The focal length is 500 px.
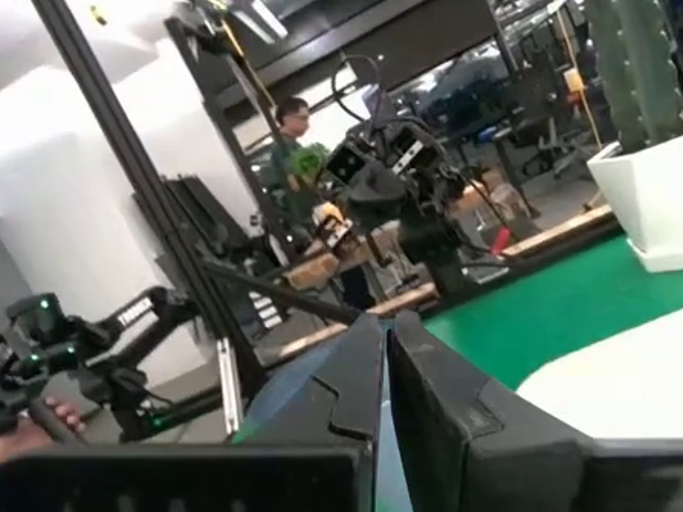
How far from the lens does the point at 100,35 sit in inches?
134.01

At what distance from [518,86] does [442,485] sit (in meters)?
3.707

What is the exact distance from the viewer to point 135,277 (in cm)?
379.2

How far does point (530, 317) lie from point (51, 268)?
398.4 centimetres

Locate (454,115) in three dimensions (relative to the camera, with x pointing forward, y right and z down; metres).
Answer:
(4.006, 0.915, -1.138)

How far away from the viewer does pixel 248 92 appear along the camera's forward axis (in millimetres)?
3640

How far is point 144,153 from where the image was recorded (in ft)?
2.427

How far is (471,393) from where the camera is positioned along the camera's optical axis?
0.223ft

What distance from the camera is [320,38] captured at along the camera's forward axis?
4.030 meters

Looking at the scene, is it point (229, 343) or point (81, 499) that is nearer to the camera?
point (81, 499)

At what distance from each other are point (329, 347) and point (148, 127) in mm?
3633

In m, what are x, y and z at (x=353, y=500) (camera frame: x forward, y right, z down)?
(0.035, 0.001, 0.018)

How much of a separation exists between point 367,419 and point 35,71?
170.30 inches

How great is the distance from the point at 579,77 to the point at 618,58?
328.2 centimetres

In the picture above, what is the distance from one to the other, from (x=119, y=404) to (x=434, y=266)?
1.882 ft

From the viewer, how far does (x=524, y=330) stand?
0.561 m

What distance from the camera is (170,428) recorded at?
84.0cm

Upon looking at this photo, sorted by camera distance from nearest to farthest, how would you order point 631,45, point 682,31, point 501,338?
point 631,45
point 501,338
point 682,31

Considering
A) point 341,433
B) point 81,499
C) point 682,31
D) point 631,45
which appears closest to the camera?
point 81,499

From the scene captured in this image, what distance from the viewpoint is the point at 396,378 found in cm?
8.8

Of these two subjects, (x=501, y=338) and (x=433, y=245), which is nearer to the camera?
(x=501, y=338)

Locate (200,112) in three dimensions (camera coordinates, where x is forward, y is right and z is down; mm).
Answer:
(3824, -1080, -1103)

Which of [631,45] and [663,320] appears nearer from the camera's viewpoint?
[663,320]
